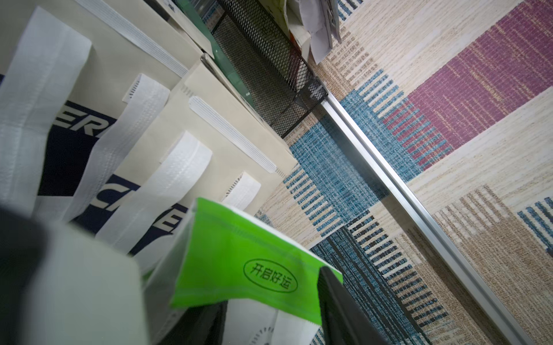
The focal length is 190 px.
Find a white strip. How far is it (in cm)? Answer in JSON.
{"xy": [200, 107], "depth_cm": 13.9}
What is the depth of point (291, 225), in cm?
48.6
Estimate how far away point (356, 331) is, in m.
0.061
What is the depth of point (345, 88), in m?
0.429
